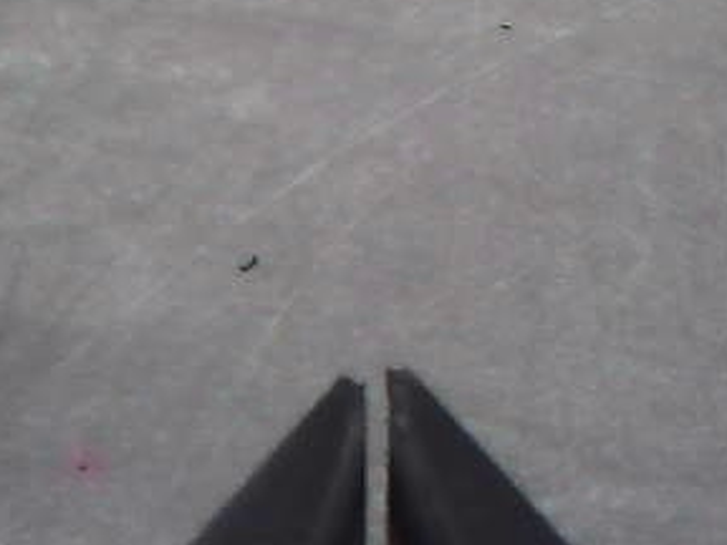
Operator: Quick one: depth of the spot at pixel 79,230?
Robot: 32.0 cm
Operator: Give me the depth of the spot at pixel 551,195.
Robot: 36.0 cm
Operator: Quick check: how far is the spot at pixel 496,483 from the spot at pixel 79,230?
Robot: 24.1 cm
